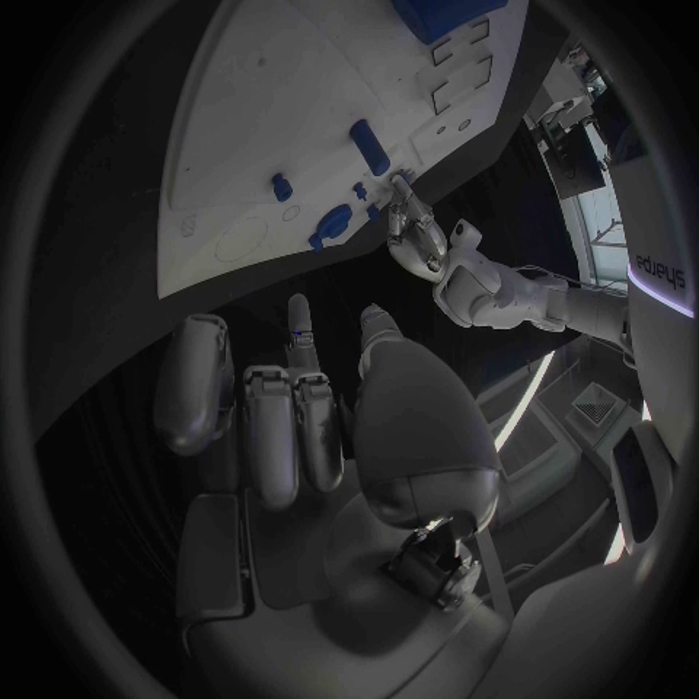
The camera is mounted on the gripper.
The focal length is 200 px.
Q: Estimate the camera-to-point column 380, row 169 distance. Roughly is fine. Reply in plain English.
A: Approximately 5 inches.
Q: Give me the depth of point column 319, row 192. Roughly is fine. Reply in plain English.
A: About 8 inches.
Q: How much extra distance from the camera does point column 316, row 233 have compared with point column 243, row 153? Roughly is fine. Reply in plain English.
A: 8 inches, approximately.
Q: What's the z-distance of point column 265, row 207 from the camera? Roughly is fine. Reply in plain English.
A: About 6 inches from the camera.
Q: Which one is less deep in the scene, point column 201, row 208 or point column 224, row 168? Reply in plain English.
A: Pretty sure it's point column 224, row 168.
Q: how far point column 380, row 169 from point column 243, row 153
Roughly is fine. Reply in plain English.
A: The distance is about 4 inches.
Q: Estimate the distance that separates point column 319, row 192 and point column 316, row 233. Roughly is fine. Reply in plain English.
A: roughly 4 inches
